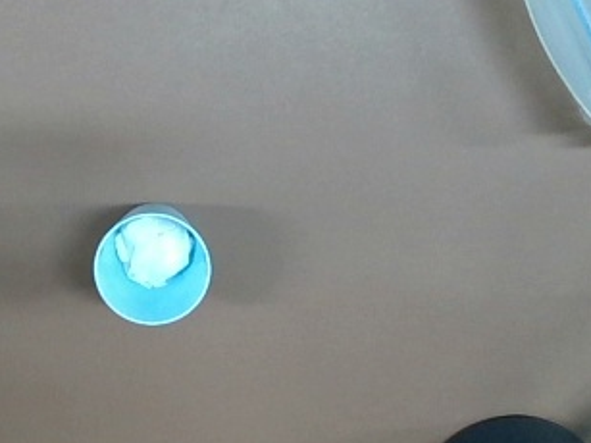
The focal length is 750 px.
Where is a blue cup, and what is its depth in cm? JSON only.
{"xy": [141, 305], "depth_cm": 52.3}
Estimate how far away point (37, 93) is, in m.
0.54
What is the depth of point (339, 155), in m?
0.55
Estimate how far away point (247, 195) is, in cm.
56.1
